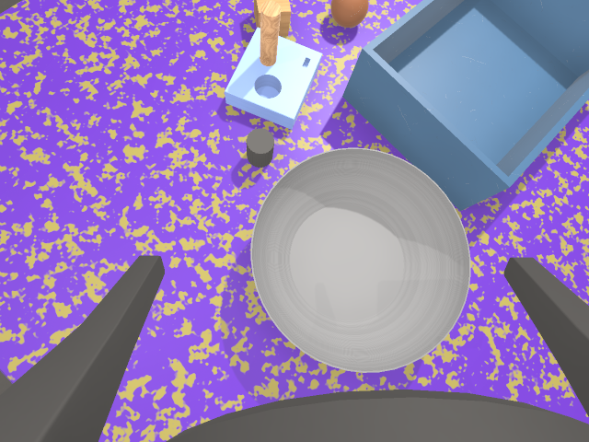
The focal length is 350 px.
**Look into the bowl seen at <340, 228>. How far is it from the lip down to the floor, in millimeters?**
50 millimetres

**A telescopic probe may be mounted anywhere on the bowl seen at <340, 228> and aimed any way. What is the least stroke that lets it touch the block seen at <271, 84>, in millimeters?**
59 millimetres

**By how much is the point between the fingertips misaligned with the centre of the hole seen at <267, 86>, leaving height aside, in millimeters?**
196 millimetres

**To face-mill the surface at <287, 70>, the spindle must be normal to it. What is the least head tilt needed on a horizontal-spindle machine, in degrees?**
90 degrees

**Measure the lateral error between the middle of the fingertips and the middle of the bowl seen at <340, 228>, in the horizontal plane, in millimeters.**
70 millimetres

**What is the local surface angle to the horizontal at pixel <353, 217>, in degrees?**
0 degrees

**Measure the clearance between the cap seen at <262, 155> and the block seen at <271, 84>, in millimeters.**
26 millimetres

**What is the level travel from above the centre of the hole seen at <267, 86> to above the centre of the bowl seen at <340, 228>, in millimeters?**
181 millimetres

